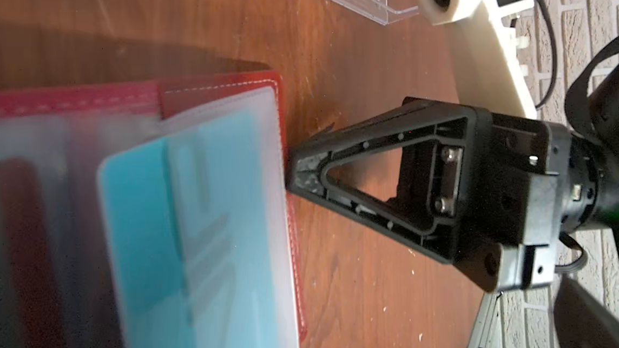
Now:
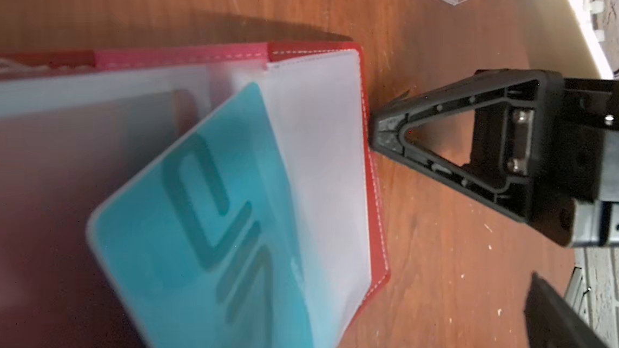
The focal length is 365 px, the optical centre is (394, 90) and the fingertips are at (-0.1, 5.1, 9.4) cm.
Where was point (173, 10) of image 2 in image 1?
[6, 32]
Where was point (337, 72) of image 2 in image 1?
[250, 111]
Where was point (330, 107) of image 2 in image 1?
[236, 150]
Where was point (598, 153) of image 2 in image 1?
[523, 197]
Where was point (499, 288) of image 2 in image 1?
[420, 312]
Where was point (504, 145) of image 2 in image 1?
[432, 184]
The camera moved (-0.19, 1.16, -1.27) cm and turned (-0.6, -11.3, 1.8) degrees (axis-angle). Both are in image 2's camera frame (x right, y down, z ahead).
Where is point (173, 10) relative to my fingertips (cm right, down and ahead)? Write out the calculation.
Same point in image 1: (6, 32)
Lens distortion: small, but non-square pixels can throw off triangulation
Estimated depth ≈ 10.0 cm
Right of the camera = (x - centre x) × depth / focal length = (173 - 394) × 10.0 / 365 = -6.1 cm
Down from the camera = (y - centre y) × depth / focal length = (10 - 90) × 10.0 / 365 = -2.2 cm
Offset = (right, down, depth) - fingertips = (-6.1, -2.2, 10.0) - (-0.1, 5.1, 9.4) = (-6.0, -7.3, 0.6) cm
Between the fingers? no
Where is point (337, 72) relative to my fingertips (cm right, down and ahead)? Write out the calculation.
Same point in image 1: (250, 111)
Lens distortion: small, but non-square pixels can throw off triangulation
Estimated depth ≈ 14.2 cm
Right of the camera = (x - centre x) × depth / focal length = (337 - 394) × 14.2 / 365 = -2.2 cm
Down from the camera = (y - centre y) × depth / focal length = (72 - 90) × 14.2 / 365 = -0.7 cm
Offset = (right, down, depth) - fingertips = (-2.2, -0.7, 14.2) - (-0.1, 5.1, 9.4) = (-2.1, -5.8, 4.8) cm
Between the fingers? no
